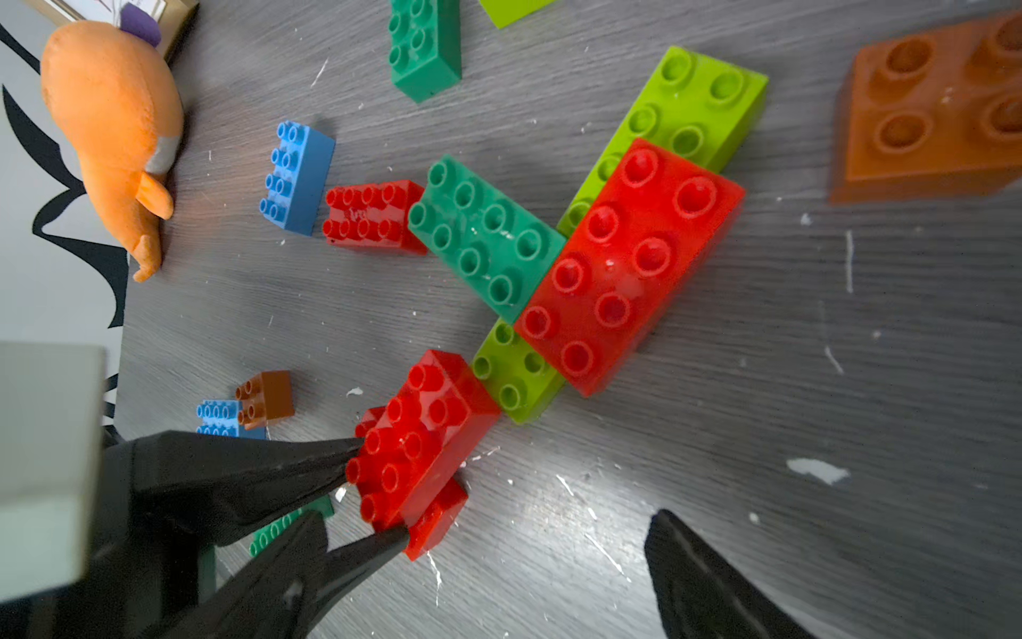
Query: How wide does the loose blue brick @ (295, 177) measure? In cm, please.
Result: around 3.8 centimeters
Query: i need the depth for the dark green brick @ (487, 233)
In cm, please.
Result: around 13.0 centimeters
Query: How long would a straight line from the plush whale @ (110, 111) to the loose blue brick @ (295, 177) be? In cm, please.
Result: around 28.6 centimeters
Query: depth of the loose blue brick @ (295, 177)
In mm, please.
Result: around 236 millimeters
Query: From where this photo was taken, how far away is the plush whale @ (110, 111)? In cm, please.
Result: around 34.7 centimeters
